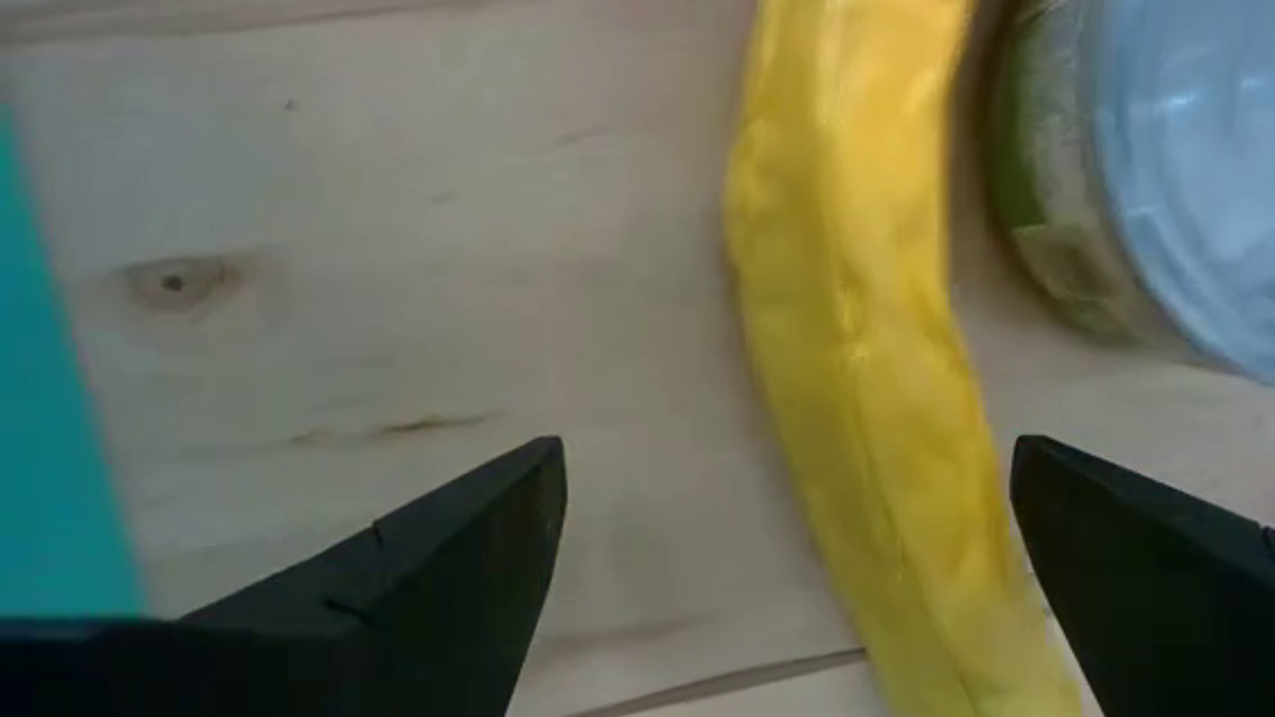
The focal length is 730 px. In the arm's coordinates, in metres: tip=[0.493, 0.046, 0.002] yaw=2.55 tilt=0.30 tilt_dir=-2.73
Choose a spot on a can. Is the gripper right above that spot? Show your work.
Can: pixel (1228, 138)
Spot straight below the gripper: (794, 462)
Gap right in the picture: about 0.058 m
Gap up in the picture: about 0.046 m
Picture right, in the arm's axes = (cos(yaw), sin(yaw)) = (cos(2.55), sin(2.55)) = (-0.830, 0.558)
Picture up, in the arm's axes = (-sin(yaw), cos(yaw)) = (-0.558, -0.830)
Move = gap right * picture right + gap up * picture up = 0.058 * (-0.830, 0.558) + 0.046 * (-0.558, -0.830) = (-0.074, -0.006) m
New position = tip + move = (0.493, 0.046) + (-0.074, -0.006) = (0.419, 0.040) m
Length of the move = sqrt((-0.074)^2 + (-0.006)^2) = 0.074 m
Lined up (within 0.02 m)? 0.074 >= 0.02, so no
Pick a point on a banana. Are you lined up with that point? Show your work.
Banana: pixel (868, 352)
Spot straight below the gripper: (794, 462)
Gap right in the picture: about 0.004 m
Gap up in the picture: about 0.019 m
Picture right, in the arm's axes = (cos(yaw), sin(yaw)) = (cos(2.55), sin(2.55)) = (-0.830, 0.558)
Picture up, in the arm's axes = (-sin(yaw), cos(yaw)) = (-0.558, -0.830)
Move = gap right * picture right + gap up * picture up = 0.004 * (-0.830, 0.558) + 0.019 * (-0.558, -0.830) = (-0.014, -0.014) m
New position = tip + move = (0.493, 0.046) + (-0.014, -0.014) = (0.479, 0.032) m
Length of the move = sqrt((-0.014)^2 + (-0.014)^2) = 0.01980 m
Lined up (within 0.02 m)? 0.01980 < 0.02, so yes
